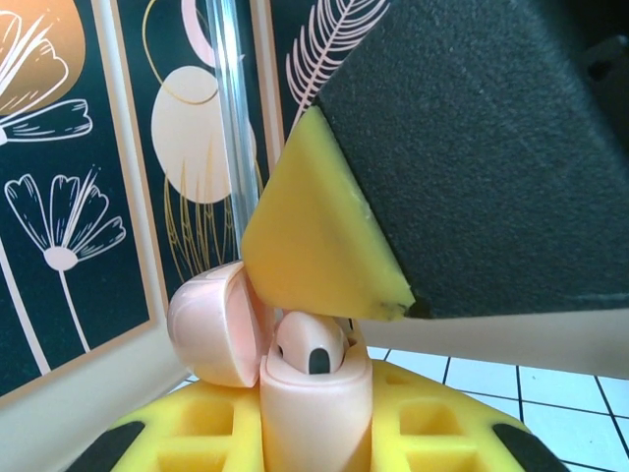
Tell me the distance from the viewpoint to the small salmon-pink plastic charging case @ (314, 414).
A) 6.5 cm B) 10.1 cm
A) 6.5 cm
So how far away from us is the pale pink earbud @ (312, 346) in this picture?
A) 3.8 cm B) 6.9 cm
B) 6.9 cm
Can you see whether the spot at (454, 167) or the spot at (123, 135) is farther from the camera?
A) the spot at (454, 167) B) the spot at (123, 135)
B) the spot at (123, 135)
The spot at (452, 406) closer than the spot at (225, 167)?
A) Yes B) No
A) Yes
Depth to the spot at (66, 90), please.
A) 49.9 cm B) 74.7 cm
A) 49.9 cm
